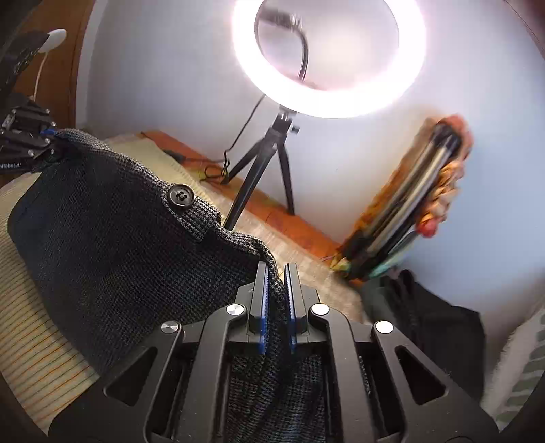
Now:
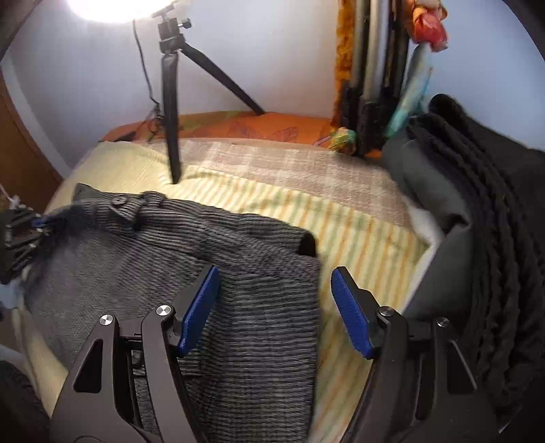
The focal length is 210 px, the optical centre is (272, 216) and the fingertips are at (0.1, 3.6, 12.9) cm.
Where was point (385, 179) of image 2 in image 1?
[356, 299]
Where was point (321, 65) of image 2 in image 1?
[350, 208]
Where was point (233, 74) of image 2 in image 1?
[293, 179]
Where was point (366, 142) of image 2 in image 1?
[355, 275]
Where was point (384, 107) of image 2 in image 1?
[376, 260]
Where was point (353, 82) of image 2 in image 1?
[366, 234]
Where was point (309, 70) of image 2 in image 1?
[343, 208]
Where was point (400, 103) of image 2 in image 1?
[385, 260]
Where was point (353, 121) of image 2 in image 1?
[352, 256]
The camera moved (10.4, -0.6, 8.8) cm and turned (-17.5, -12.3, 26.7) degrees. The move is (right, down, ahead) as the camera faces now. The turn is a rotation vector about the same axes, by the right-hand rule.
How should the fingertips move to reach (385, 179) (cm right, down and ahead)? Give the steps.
Match in image 1: (356, 299)
Lens distortion: too large to triangulate
Estimated depth ≈ 18.1 cm
Right of the camera ≈ 11.0 cm
Down from the camera ≈ -3.6 cm
From the fingertips = (right, down, depth) − fingertips = (11.0, -3.6, 18.1) − (0.1, 3.6, 12.9) = (10.9, -7.2, 5.2) cm
Would closing now pinch that exact spot? no
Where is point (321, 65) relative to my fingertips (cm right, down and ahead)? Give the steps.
Match in image 1: (350, 208)
Lens distortion: noticeable, but triangulation still works here
Without the rotation = (350, 208) rotated by (17.5, 12.3, -26.7) degrees = (384, 83)
Disparity in x = 384 − 321 = 63 px
Pixels from centre = 384 − 272 = 112 px
Depth = (focal length × move right − pixels from centre × move ahead) ÷ disparity = (210 × 10.4 − 112 × 8.8) ÷ 63 = (2184 − 985.6) ÷ 63 = 1198.4 ÷ 63 = 19.0 cm
Right of the camera ≈ 5.5 cm
Down from the camera ≈ -17.2 cm
From the fingertips = (right, down, depth) − fingertips = (5.5, -17.2, 19.0) − (0.1, 3.6, 12.9) = (5.4, -20.8, 6.1) cm
Would closing now pinch that exact spot? no
